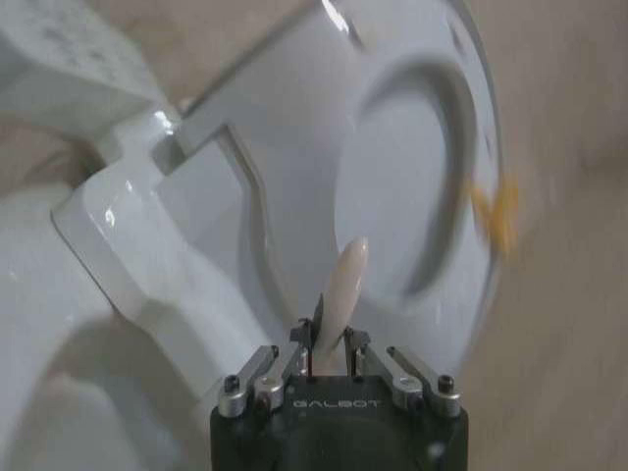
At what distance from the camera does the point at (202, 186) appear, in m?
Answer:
Roughly 0.317 m.
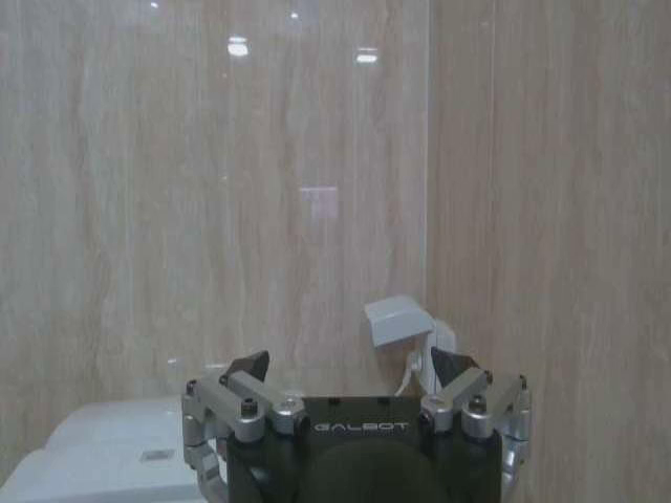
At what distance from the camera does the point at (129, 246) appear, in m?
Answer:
Roughly 0.630 m.
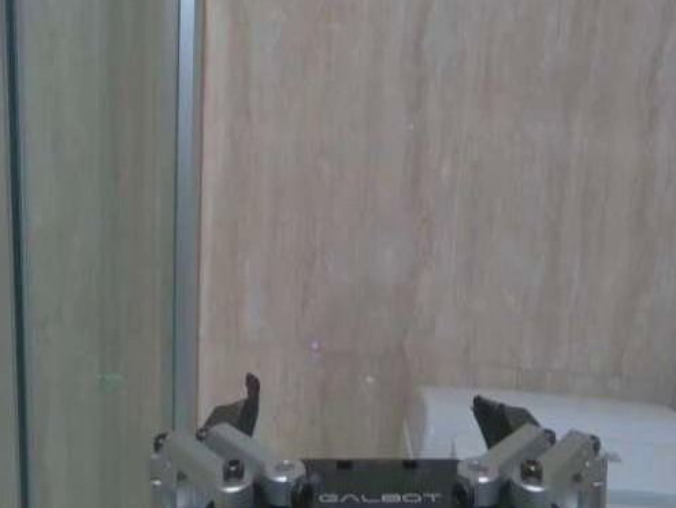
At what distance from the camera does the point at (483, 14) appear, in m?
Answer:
Roughly 0.697 m.
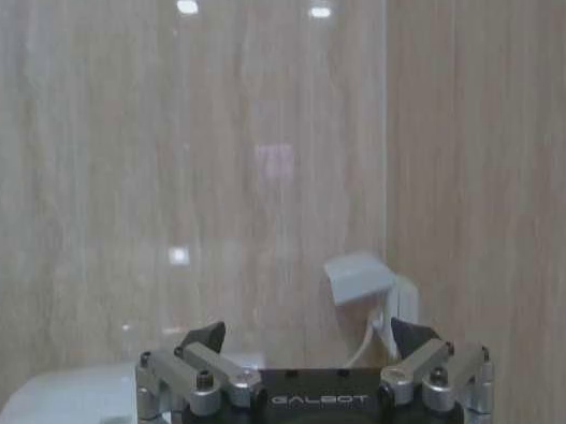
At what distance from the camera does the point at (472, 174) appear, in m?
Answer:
Roughly 0.403 m.
